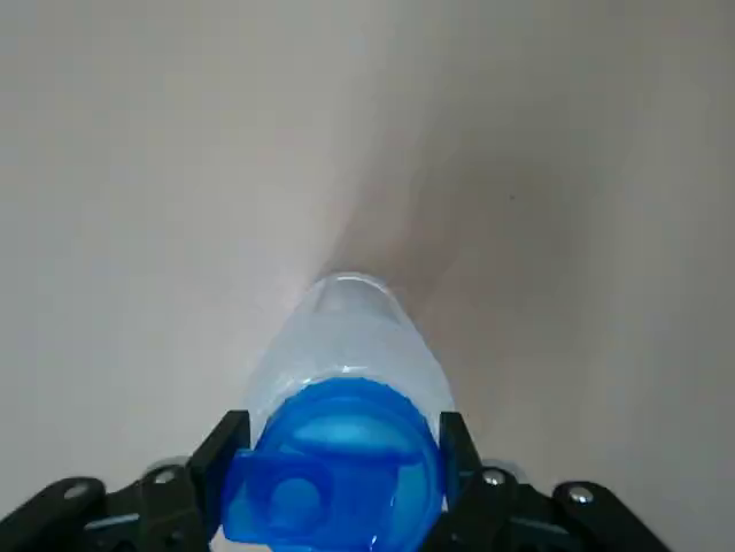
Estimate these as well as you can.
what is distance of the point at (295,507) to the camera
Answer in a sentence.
The range from the camera to the point at (295,507) is 11.9 cm.
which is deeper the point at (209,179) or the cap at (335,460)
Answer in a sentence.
Between the cap at (335,460) and the point at (209,179), the one that lies farther from the camera is the point at (209,179).
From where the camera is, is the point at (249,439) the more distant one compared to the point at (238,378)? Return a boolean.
False
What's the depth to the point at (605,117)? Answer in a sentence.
The distance between the lens and the point at (605,117) is 36.4 cm.
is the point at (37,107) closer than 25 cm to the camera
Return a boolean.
False
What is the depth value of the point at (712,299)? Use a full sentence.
The distance between the camera and the point at (712,299) comes out to 38.0 cm.
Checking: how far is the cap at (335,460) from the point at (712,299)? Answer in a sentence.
The straight-line distance between the cap at (335,460) and the point at (712,299) is 40.0 cm.
